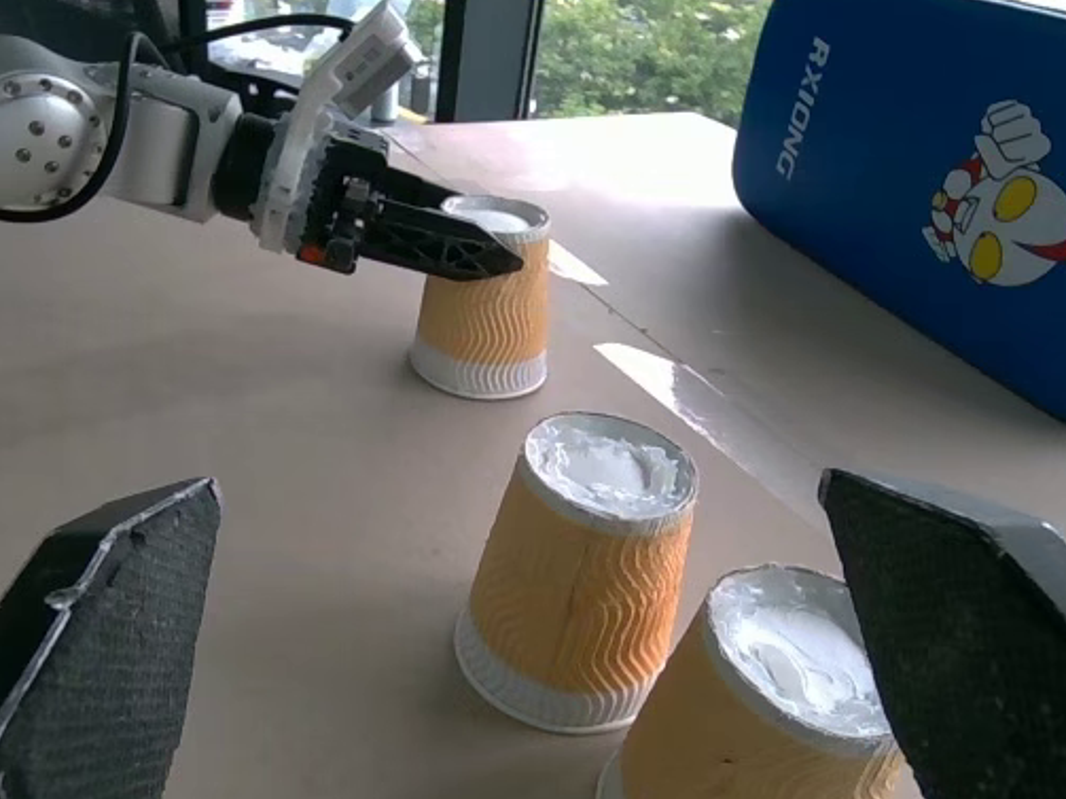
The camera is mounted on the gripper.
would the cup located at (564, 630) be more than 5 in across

No

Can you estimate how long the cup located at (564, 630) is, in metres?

0.10

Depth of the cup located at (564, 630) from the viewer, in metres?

0.25

